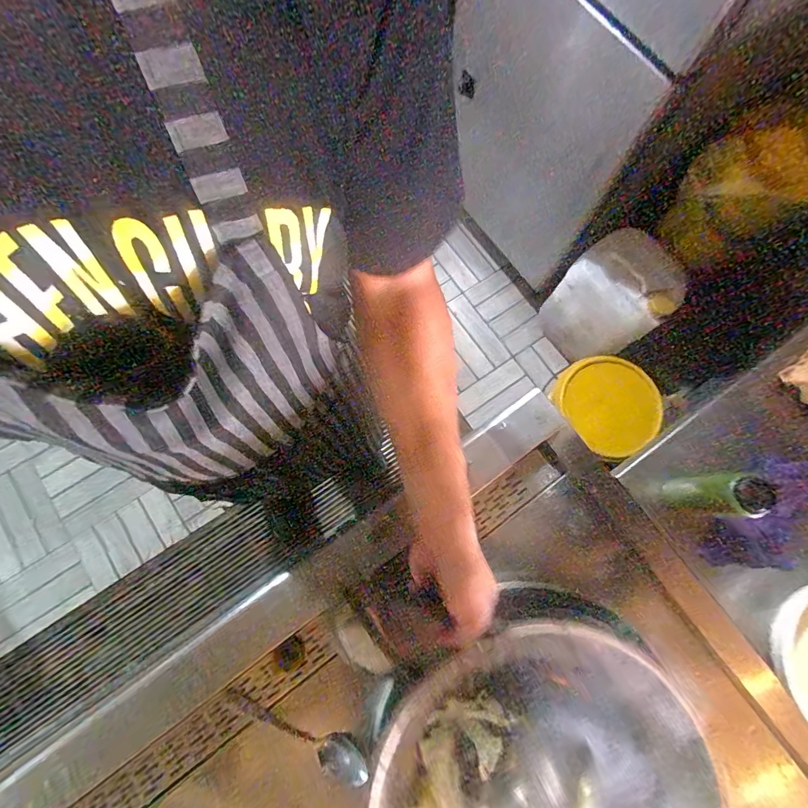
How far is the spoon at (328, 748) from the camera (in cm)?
52.8
